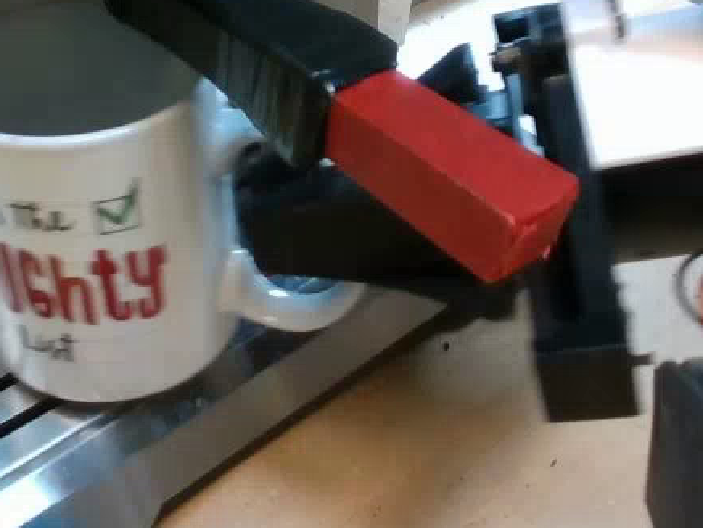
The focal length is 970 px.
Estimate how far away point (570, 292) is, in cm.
20.5
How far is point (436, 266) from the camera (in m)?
0.25
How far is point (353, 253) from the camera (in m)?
0.25
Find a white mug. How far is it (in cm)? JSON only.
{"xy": [71, 245], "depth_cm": 25.3}
